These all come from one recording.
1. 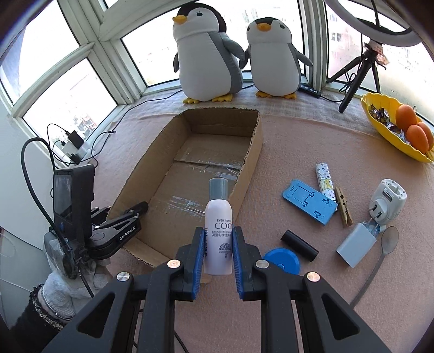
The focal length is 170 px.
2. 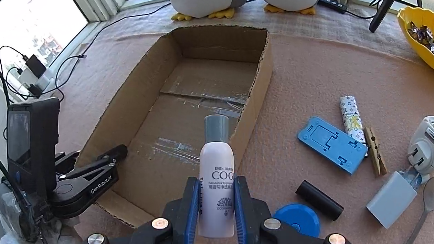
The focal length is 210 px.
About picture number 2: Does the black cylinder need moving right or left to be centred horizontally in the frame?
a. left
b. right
a
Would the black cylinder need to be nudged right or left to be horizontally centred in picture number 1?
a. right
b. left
b
